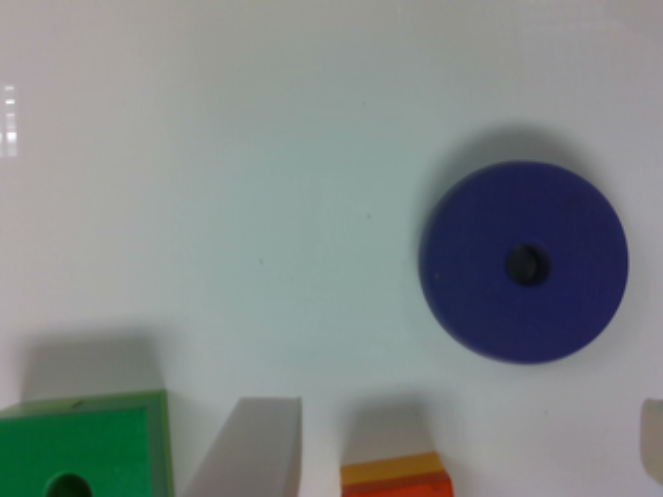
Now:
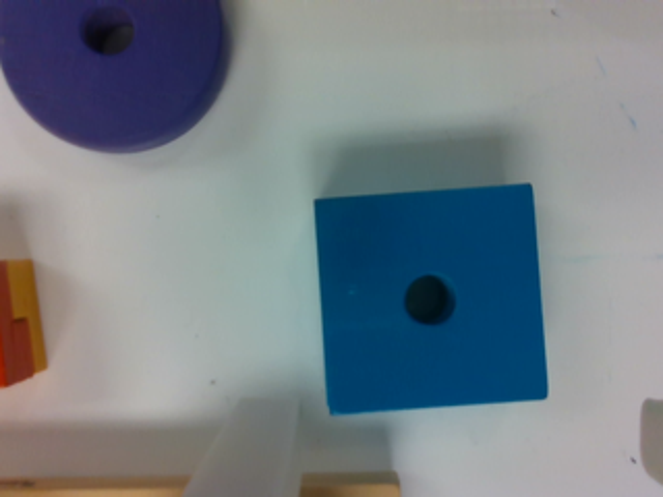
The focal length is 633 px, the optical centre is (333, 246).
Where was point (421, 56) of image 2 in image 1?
out of view
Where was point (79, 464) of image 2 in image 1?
out of view
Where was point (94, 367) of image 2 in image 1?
out of view
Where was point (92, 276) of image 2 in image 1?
[487, 466]
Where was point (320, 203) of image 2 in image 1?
out of view
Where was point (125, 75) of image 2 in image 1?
[543, 303]
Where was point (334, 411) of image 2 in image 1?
out of view
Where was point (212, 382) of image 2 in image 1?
out of view
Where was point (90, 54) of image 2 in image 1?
[513, 285]
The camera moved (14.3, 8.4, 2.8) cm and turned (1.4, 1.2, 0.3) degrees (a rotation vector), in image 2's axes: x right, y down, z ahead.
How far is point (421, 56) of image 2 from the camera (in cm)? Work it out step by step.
Match in image 1: out of view, so can't triangulate
Estimated depth ≈ 23.2 cm
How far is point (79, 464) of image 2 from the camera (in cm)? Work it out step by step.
Match in image 1: out of view, so can't triangulate
Estimated depth ≈ 22.6 cm
